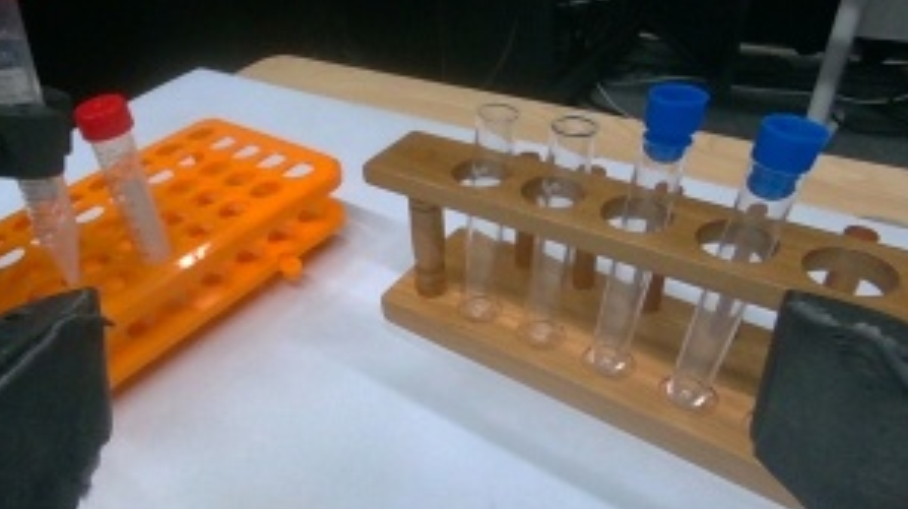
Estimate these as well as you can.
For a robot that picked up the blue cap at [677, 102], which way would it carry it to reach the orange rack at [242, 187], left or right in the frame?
left
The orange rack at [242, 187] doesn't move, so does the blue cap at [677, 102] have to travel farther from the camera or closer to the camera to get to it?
farther
